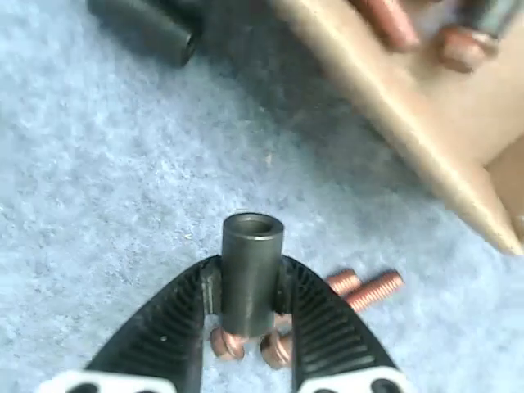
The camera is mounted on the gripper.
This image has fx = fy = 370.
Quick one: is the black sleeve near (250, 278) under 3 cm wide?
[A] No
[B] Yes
B
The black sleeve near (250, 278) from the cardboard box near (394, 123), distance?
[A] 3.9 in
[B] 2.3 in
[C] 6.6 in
B
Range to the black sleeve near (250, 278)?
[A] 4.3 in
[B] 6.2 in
A
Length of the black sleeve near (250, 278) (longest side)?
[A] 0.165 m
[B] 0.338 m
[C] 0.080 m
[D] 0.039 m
D
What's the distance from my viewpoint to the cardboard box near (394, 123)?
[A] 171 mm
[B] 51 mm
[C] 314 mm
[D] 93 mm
D
